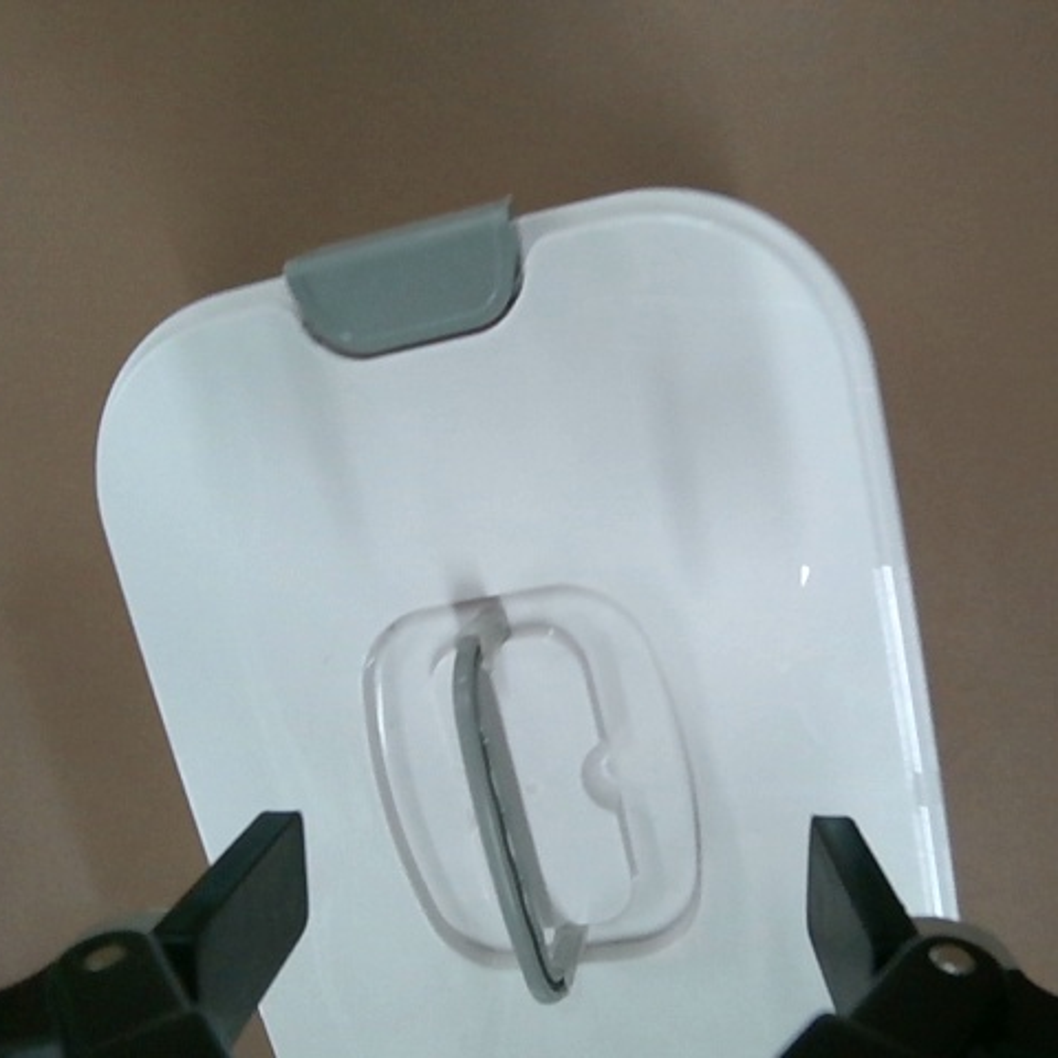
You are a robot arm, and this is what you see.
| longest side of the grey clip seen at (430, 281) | 2.4 in |
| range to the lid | 9.7 in |
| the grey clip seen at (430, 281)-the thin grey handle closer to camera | The grey clip |
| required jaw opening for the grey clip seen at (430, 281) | 1.1 in |
